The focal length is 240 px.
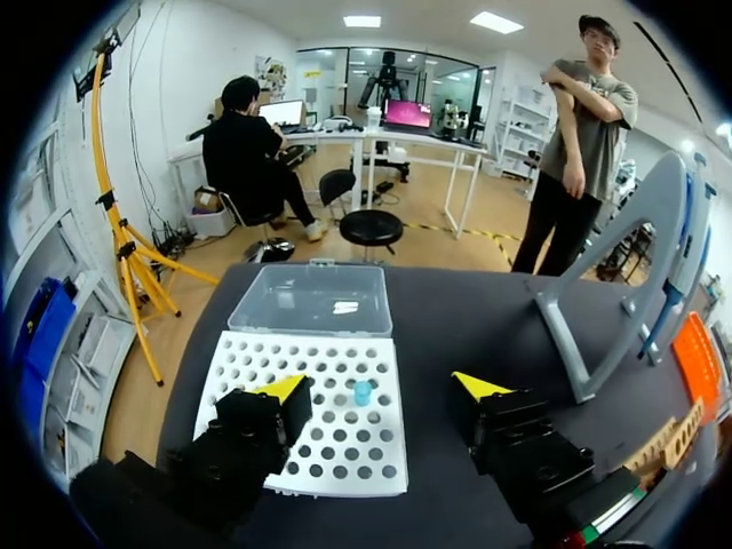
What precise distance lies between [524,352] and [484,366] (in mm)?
61

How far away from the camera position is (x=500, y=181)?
3.30 meters

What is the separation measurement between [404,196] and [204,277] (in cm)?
197.9

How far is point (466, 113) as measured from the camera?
129.5 centimetres

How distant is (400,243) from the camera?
1748 mm

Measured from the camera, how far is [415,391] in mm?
201

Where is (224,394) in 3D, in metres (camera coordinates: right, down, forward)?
(-0.096, 0.068, 0.119)

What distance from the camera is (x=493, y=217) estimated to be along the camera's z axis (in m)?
2.22

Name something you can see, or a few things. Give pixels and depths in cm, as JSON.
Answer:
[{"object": "white holed tip tray", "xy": [344, 447], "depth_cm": 10.9}]

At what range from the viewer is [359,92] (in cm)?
397.1

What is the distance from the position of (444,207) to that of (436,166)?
1747 mm

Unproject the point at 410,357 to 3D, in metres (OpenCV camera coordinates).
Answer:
(0.031, 0.069, 0.226)

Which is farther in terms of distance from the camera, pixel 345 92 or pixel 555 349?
pixel 345 92

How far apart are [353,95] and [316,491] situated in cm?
578.3

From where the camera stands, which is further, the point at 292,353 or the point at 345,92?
the point at 345,92

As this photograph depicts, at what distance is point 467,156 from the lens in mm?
4161

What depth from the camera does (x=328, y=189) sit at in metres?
1.03
